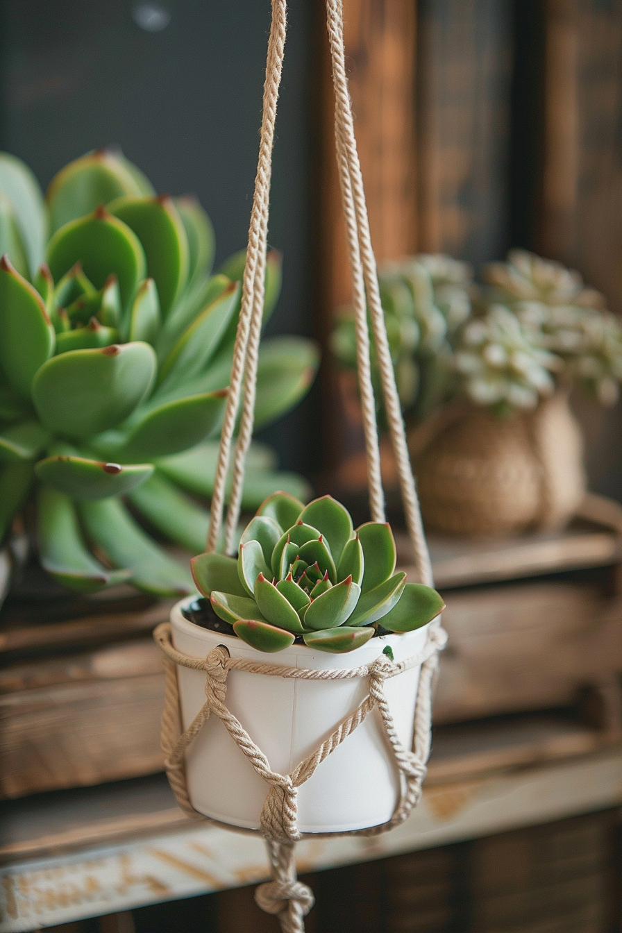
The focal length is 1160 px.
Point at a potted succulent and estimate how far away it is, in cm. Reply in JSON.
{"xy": [309, 629], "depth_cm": 46.3}
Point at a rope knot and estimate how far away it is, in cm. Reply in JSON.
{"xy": [280, 810], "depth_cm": 46.6}
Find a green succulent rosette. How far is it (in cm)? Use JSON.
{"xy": [312, 580], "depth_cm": 48.4}
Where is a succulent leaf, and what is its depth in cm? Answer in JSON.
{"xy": [164, 428], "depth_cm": 59.1}
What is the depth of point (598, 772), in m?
0.766
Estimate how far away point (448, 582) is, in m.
0.710
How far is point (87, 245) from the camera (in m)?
0.610
